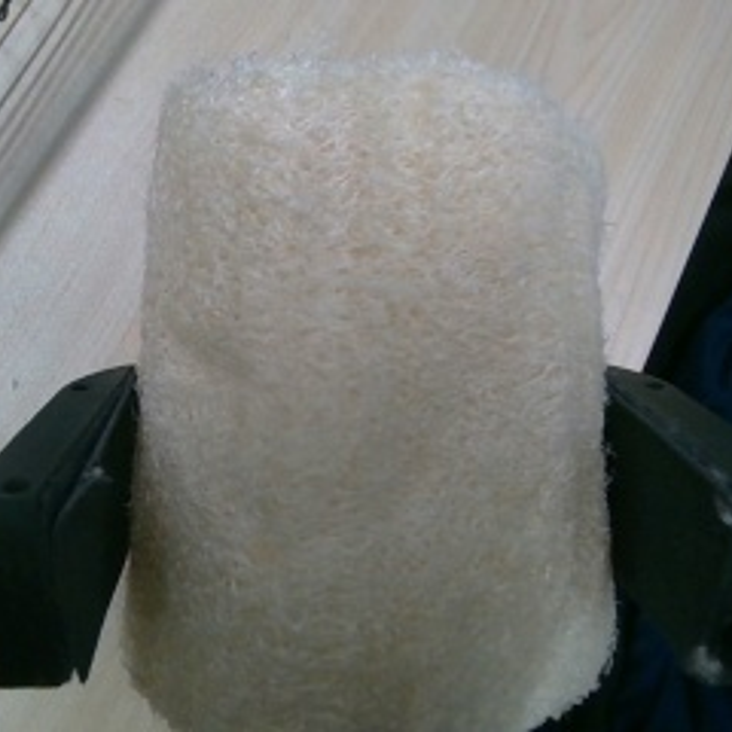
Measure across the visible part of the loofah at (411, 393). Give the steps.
Actual span ≈ 5.7 cm
Edge pixels: (141, 393), (602, 393)
Span in the image = 602 - 141 = 461 px
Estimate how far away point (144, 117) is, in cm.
17.2
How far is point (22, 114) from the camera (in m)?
0.163
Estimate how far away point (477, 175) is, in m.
0.074
